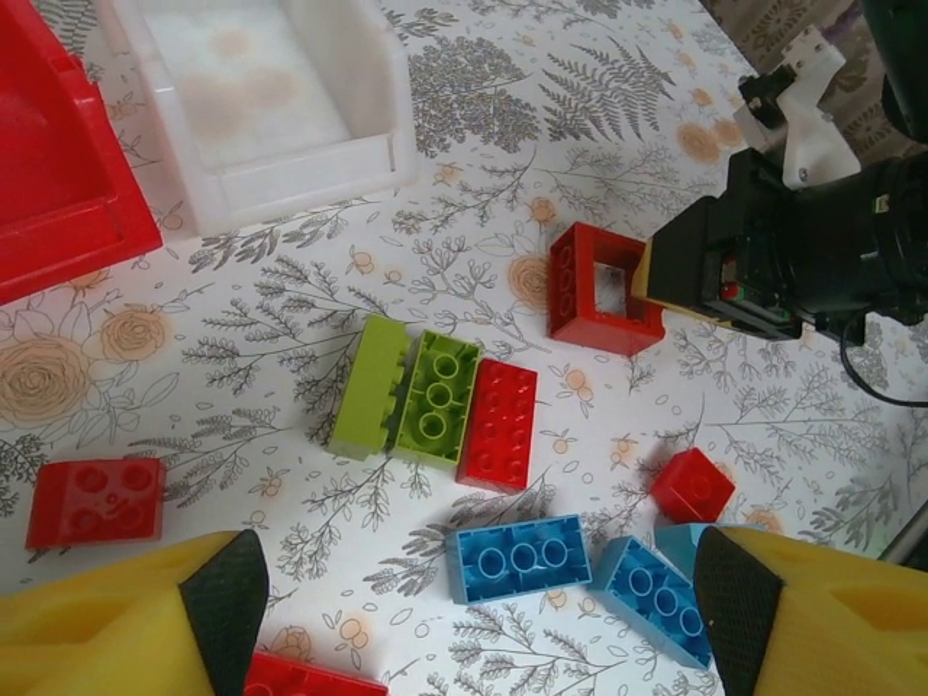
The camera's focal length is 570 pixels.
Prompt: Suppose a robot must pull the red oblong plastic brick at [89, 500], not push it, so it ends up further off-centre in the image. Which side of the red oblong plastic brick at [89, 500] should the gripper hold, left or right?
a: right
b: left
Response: b: left

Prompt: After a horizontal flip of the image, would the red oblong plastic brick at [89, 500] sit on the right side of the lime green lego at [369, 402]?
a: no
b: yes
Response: b: yes

